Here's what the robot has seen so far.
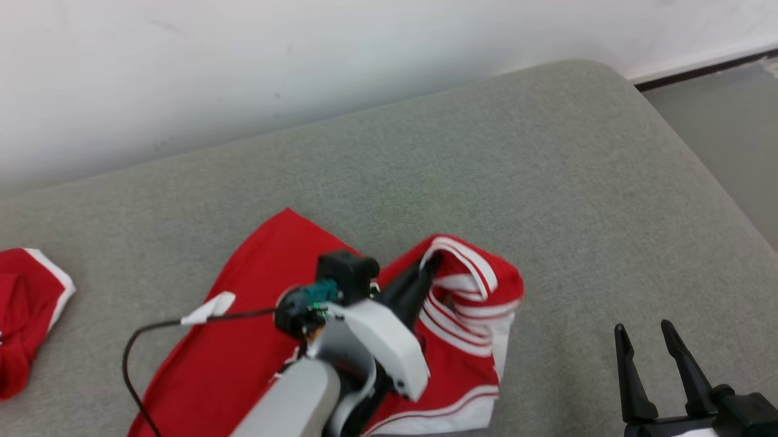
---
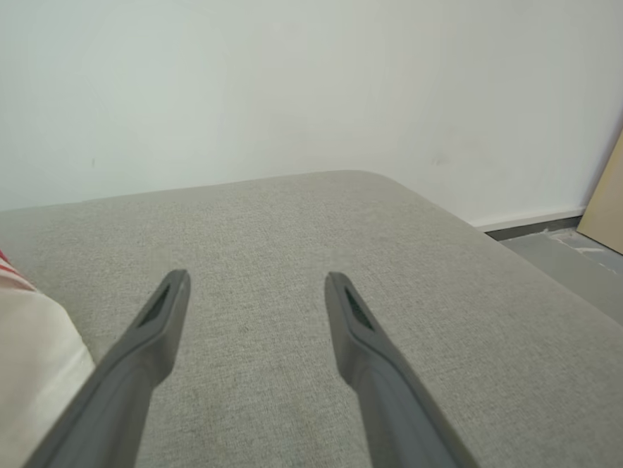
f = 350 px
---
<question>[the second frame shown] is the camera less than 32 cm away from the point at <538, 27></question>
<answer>No</answer>
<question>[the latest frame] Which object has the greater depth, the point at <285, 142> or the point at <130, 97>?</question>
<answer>The point at <285, 142></answer>
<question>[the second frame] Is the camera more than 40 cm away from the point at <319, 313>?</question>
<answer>No</answer>
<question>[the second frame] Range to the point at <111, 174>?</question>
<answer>Roughly 57.2 cm</answer>
